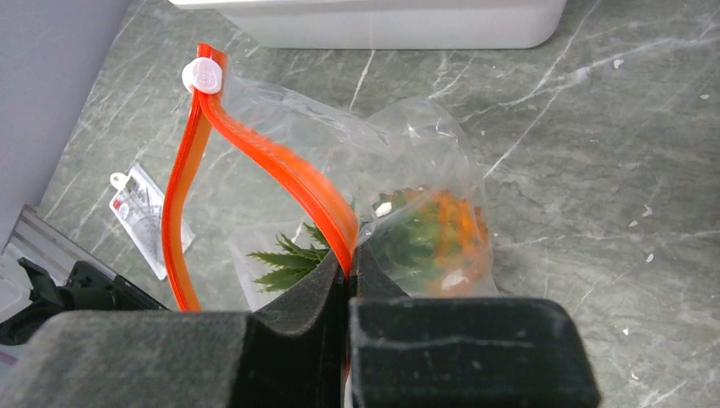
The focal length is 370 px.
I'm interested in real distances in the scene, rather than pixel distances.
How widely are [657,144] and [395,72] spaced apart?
10.81 inches

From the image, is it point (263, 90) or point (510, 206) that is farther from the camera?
point (263, 90)

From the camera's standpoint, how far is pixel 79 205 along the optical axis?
0.599m

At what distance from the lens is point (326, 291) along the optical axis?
9.4 cm

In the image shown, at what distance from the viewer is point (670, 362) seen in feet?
0.986

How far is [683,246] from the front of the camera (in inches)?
12.25

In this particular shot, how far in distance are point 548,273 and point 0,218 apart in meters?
0.839

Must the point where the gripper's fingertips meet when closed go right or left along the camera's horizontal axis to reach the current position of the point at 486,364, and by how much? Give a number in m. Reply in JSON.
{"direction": "right", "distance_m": 0.016}

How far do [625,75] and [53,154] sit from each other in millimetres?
856

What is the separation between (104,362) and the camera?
32 millimetres

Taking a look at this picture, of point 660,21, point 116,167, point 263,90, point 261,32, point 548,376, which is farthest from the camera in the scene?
point 116,167

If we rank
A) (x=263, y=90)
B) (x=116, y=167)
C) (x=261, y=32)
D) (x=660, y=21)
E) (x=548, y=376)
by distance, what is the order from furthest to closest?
(x=116, y=167), (x=263, y=90), (x=261, y=32), (x=660, y=21), (x=548, y=376)

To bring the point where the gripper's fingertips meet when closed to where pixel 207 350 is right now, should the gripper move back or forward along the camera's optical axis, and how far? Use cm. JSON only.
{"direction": "back", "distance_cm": 11.7}

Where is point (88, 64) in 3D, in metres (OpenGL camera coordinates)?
(-0.491, 0.244, -0.644)

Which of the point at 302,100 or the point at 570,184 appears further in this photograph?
the point at 302,100

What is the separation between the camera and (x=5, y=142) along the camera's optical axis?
58.6 centimetres

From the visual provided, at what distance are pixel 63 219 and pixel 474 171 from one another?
2.166 feet

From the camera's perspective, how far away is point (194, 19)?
0.583m

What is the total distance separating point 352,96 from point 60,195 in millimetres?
545

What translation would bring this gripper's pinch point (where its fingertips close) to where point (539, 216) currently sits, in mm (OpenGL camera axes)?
(173, 5, -207)

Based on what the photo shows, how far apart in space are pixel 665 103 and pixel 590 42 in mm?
92

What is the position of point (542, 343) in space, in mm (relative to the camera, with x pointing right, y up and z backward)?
(15, -12, -32)

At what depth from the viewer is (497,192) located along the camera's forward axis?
374 mm

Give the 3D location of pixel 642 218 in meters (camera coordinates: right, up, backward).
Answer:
(0.246, -0.014, -0.326)

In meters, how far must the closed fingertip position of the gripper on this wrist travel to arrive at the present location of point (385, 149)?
0.270

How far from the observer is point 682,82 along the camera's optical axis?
0.334m

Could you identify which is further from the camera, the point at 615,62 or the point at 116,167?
the point at 116,167
